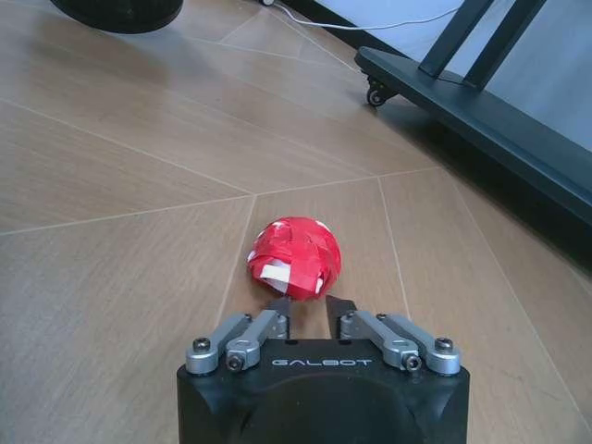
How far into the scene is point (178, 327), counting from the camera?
19.9 centimetres.
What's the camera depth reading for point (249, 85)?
53.0 centimetres.
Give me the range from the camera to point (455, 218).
44.9 centimetres.
